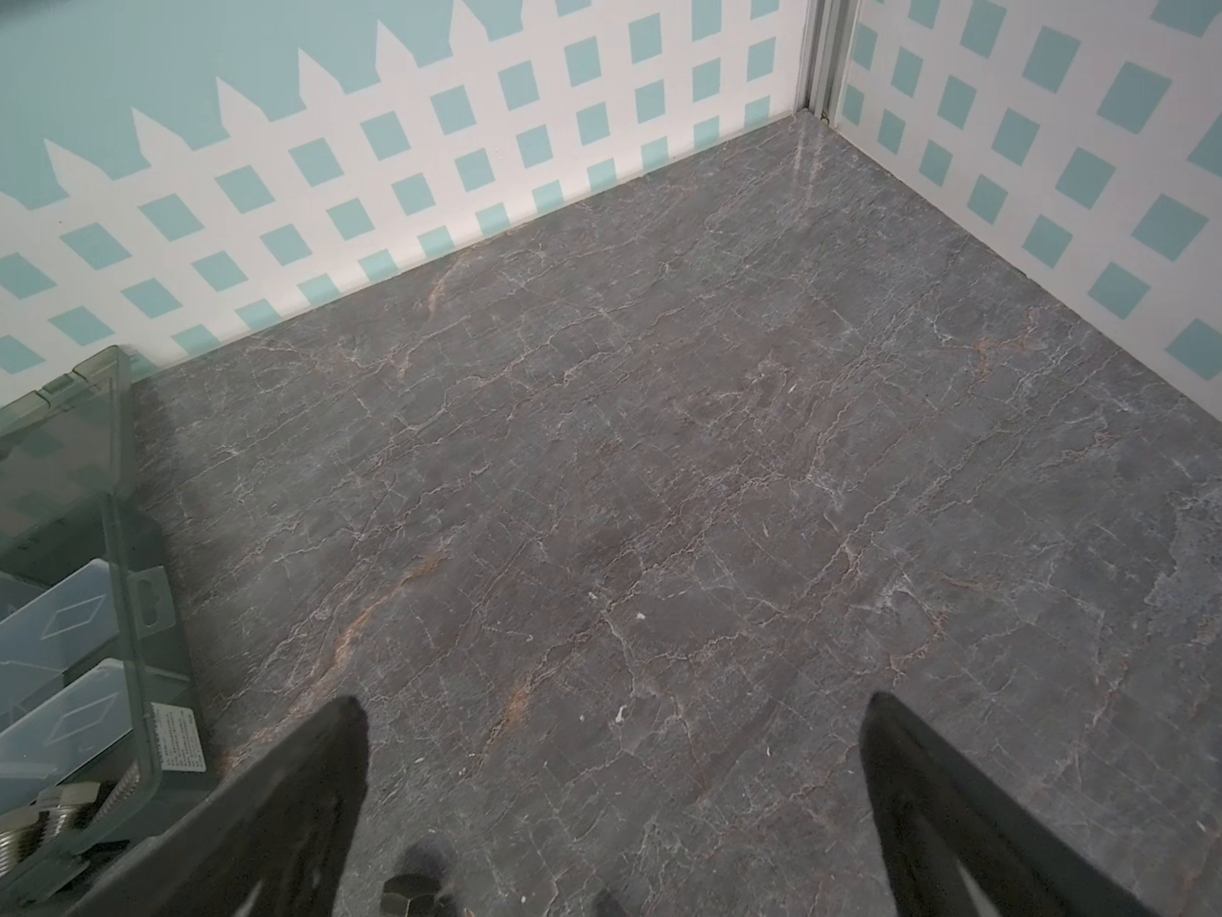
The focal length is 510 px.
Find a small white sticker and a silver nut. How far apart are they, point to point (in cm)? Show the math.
Small white sticker: at (181, 756), depth ≈ 25.5 cm
Silver nut: at (74, 794), depth ≈ 25.8 cm
Offset across the image ≈ 6.0 cm
Depth offset = 25.8 - 25.5 = 0.3 cm
Total distance = sqrt(offset across the image^2 + depth offset^2) = sqrt(6.0^2 + 0.3^2) = 6.0 cm
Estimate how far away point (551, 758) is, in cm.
25.6
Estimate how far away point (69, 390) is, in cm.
44.5
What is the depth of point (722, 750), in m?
0.248
